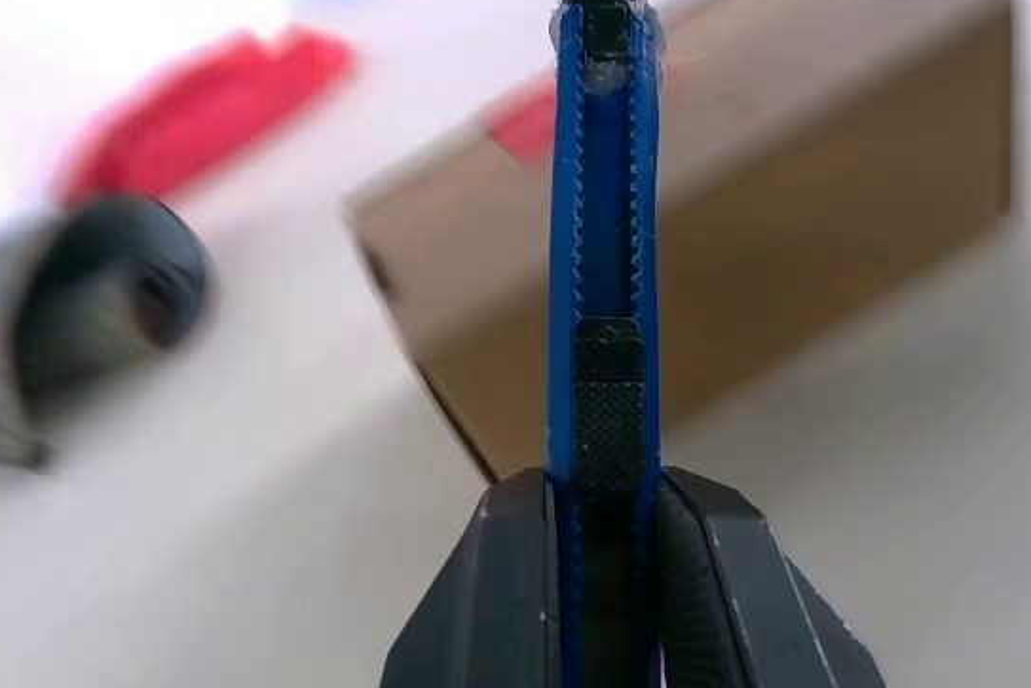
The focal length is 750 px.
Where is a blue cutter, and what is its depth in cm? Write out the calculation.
Position in the image: (600, 276)
Edges: (547, 397), (659, 398)
Apparent size = √((659 − 547)² + (398 − 397)²) = 112 px
Physical size ≈ 1.3 cm
Depth = focal length × physical size / apparent size = 750 × 1.3 / 112 = 8.7 cm
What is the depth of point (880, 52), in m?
0.167
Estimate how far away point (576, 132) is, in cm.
9.8
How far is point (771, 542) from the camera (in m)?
0.072
